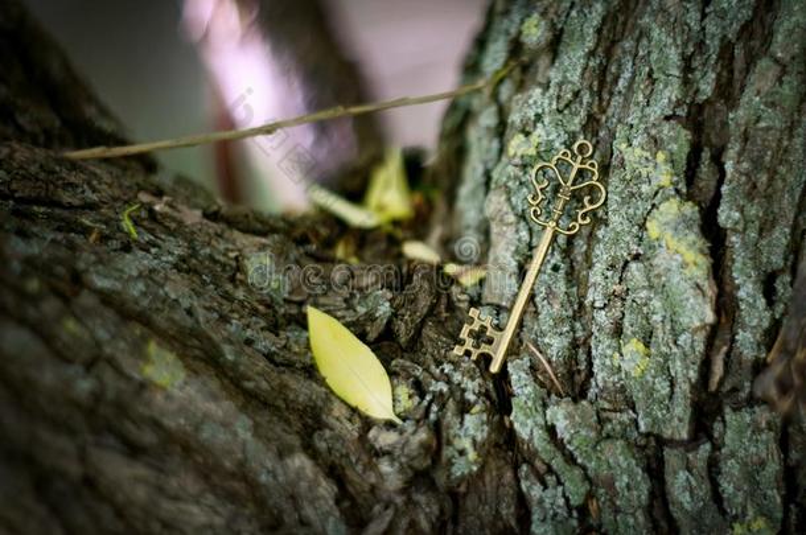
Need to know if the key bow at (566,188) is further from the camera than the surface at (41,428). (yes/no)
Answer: yes
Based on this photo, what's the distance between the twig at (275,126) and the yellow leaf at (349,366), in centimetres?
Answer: approx. 8.5 centimetres
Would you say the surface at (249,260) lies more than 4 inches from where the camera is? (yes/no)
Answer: yes
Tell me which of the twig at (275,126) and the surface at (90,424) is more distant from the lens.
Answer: the twig at (275,126)
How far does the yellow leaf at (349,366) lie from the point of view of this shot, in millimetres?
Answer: approx. 240 millimetres
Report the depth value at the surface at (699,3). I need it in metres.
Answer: approx. 0.250 metres
